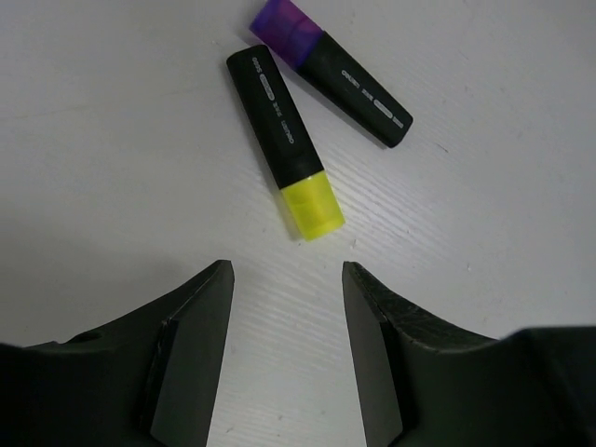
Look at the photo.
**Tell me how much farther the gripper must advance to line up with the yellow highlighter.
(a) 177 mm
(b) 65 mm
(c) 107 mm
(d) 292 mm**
b

